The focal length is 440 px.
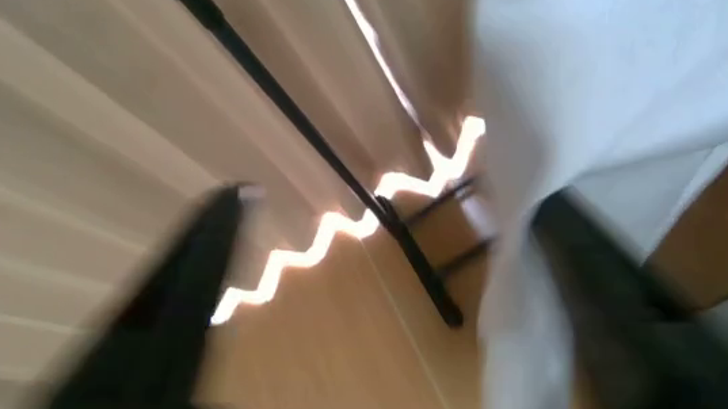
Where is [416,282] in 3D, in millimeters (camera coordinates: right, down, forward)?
(131, 194, 1113)

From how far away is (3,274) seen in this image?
90.1cm

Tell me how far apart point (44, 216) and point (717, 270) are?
1271mm

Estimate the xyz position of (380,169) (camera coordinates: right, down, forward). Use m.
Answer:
(0.042, -0.092, 1.175)

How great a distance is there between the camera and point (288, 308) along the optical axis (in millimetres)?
1240

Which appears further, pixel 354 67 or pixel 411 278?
pixel 411 278

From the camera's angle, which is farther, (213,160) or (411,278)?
(411,278)

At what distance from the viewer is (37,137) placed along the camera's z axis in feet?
2.386

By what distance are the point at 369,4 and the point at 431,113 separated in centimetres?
32.7

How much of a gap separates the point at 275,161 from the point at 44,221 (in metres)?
0.475

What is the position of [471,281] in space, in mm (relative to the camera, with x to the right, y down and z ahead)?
(253, 181, 1059)

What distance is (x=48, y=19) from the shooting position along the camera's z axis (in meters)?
0.593

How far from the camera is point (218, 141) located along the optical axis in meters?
0.883

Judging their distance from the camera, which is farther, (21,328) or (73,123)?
(21,328)

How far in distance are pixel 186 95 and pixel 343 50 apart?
29.8 cm

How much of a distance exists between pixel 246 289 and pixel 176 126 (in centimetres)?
64.1

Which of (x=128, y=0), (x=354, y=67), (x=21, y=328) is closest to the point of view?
(x=128, y=0)

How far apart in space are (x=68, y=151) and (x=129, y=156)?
0.336ft

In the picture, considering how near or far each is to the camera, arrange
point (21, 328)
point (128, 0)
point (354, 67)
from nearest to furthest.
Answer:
point (128, 0) → point (354, 67) → point (21, 328)

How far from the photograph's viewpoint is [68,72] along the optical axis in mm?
636

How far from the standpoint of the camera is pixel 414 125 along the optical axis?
104.0 centimetres

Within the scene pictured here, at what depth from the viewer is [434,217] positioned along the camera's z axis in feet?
3.824

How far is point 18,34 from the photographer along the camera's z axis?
573 millimetres
